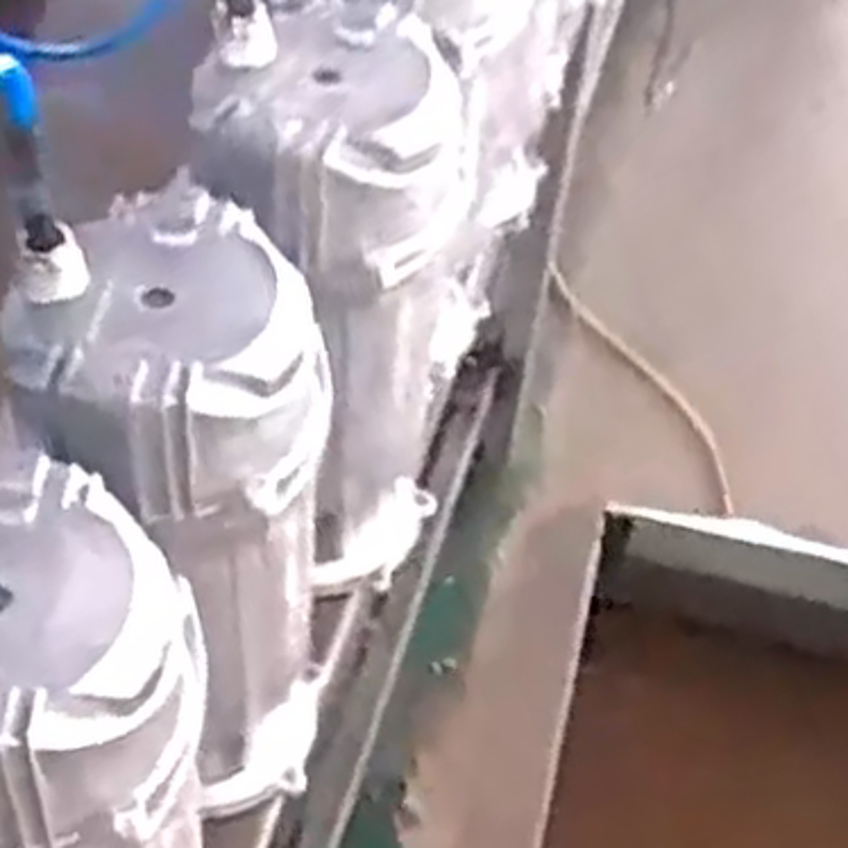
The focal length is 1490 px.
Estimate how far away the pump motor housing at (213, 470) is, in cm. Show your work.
Edges: (121, 200), (282, 793)
Real size ≈ 27.8 cm
Size in pixels = √((282 − 121)² + (793 − 200)²) = 614 px
Distance from the camera = focal length × real size ÷ size in pixels = 1490 × 27.8 ÷ 614 = 67.5 cm
